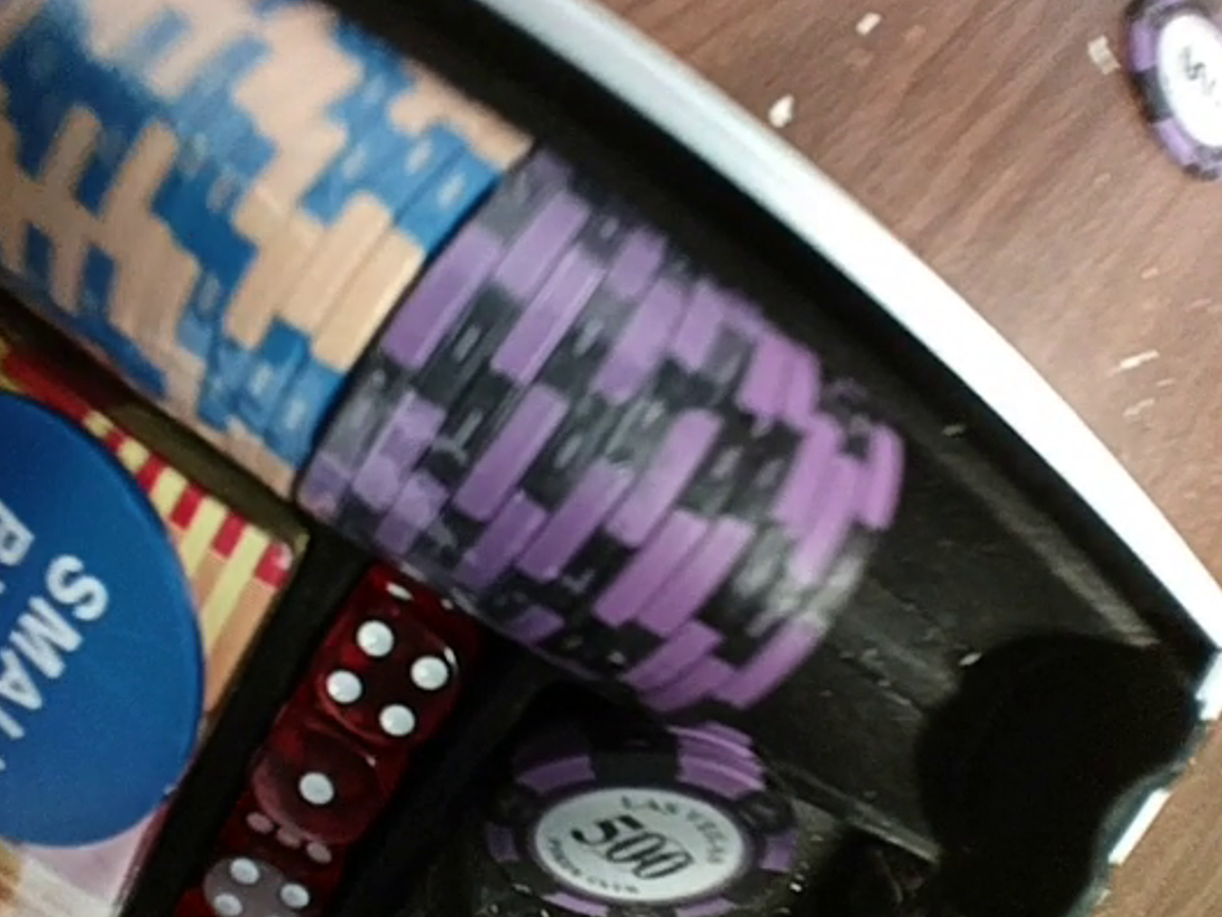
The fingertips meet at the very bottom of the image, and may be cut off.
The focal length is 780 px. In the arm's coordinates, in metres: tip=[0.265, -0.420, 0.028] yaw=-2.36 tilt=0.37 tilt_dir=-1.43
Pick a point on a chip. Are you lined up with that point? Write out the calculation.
Chip: pixel (1200, 96)
Where the gripper would land: (660, 887)
Offset right in the picture ≈ 0.108 m
Offset up in the picture ≈ 0.123 m
Picture right, in the arm's axes = (cos(yaw), sin(yaw)) = (cos(-2.36), sin(-2.36)) = (-0.710, -0.704)
Picture up, in the arm's axes = (-sin(yaw), cos(yaw)) = (0.704, -0.710)
Move = offset right · picture right + offset up · picture up = 0.108 · (-0.710, -0.704) + 0.123 · (0.704, -0.710) = (0.010, -0.163) m
Target = tip + move = (0.265, -0.420) + (0.010, -0.163) = (0.275, -0.583) m
Distance to move = √(0.010² + (-0.163)²) = 0.163 m
Lined up (within 0.02 m)? 0.163 ≥ 0.02, so no
